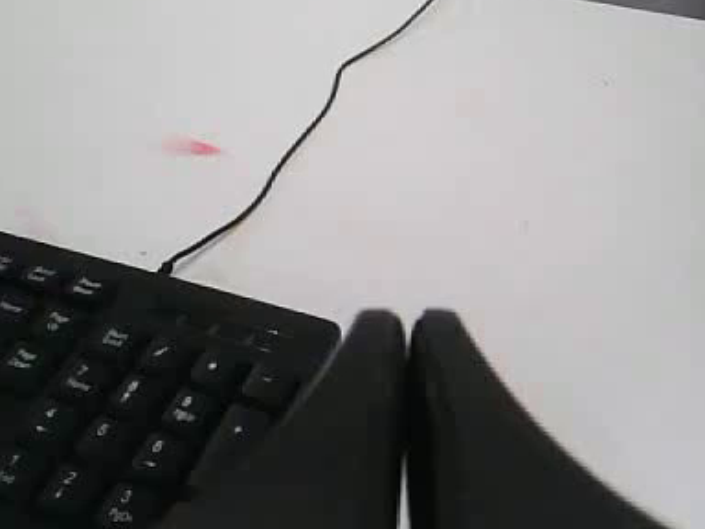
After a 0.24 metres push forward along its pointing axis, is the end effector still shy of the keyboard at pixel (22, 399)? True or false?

false

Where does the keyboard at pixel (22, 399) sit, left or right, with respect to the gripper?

left

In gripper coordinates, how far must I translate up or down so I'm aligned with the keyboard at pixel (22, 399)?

down by 0.098 metres

